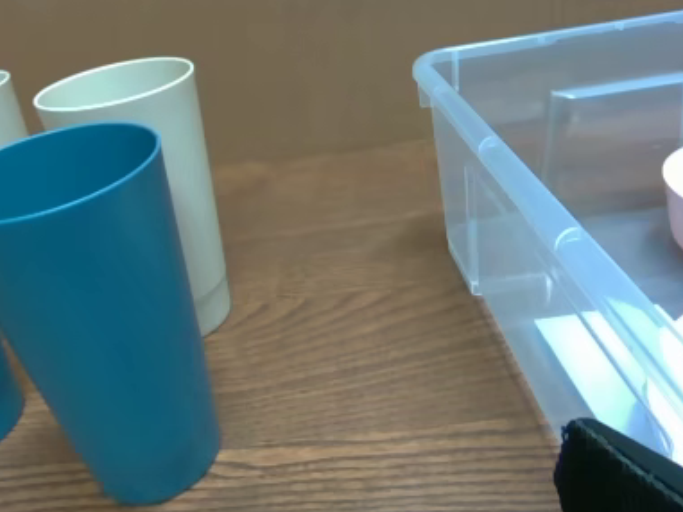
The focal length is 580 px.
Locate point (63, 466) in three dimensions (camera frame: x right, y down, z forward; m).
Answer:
(-0.149, 0.113, 0.300)

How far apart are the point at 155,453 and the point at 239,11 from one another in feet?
1.391

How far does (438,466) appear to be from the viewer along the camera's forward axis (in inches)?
11.18

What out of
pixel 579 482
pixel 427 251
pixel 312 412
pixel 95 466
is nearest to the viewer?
pixel 579 482

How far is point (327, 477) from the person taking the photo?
0.930 ft

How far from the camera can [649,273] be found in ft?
1.262

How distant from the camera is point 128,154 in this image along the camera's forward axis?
248 mm

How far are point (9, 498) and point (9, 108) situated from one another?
23.7 cm

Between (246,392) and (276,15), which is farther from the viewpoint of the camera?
(276,15)

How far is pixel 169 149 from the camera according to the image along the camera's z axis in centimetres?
30.0

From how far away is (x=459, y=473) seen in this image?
27.9 centimetres

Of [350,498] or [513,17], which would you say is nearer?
[350,498]

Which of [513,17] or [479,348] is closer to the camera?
[479,348]

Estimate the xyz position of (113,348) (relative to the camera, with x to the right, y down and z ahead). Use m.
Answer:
(-0.088, 0.036, 0.219)

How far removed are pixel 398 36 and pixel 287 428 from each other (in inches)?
15.85

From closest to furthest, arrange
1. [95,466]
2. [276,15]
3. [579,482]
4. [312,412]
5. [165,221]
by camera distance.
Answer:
[579,482] → [165,221] → [95,466] → [312,412] → [276,15]

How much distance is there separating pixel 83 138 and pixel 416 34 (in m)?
0.396

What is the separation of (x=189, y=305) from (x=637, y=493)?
20.0cm

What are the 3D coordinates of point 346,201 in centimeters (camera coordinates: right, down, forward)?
(0.3, -4.8, 51.6)

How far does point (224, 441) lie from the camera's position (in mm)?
306

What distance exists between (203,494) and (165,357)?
8.4 centimetres

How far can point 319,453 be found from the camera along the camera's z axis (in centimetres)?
29.5

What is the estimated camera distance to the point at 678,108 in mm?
413
